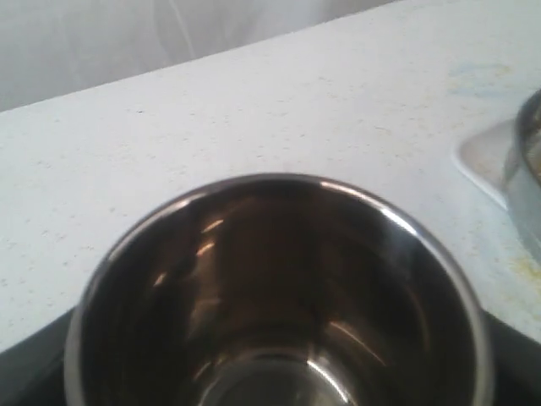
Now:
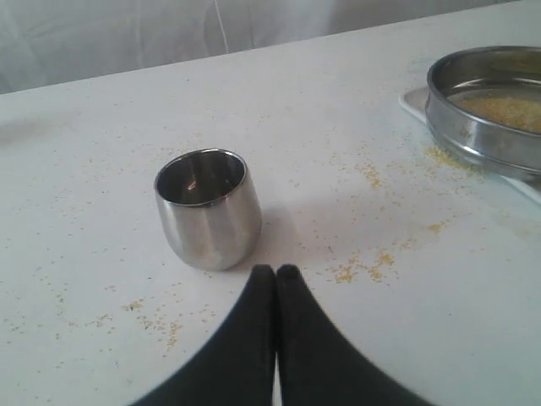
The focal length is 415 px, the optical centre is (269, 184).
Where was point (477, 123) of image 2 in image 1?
out of view
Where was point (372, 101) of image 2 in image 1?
[409, 154]
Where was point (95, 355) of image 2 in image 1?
out of view
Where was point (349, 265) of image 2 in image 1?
out of view
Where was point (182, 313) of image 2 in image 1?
out of view
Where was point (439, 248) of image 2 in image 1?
out of view
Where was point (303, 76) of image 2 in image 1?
[302, 104]
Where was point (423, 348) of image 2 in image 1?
out of view
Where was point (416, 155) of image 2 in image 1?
[501, 273]
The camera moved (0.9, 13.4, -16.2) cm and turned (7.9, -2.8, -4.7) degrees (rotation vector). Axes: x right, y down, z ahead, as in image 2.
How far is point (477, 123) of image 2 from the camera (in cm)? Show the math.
Same point in image 1: out of view, so can't triangulate
Estimated depth ≈ 34.8 cm
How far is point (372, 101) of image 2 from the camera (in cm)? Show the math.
Same point in image 1: (409, 154)
Lens distortion: small
Corrected for the turn = (409, 154) rotated by (-7.9, 2.8, 4.7) degrees = (432, 224)
Parallax in y = 224 - 101 = 123 px
Pixels from centre = 224 - 184 = 40 px
Depth = (focal length * move down - pixels from centre * move ahead) / parallax = (415 * 13.4 - 40 * (-16.2)) / 123 = (5561 - (-648)) / 123 = 6209 / 123 = 50.5 cm
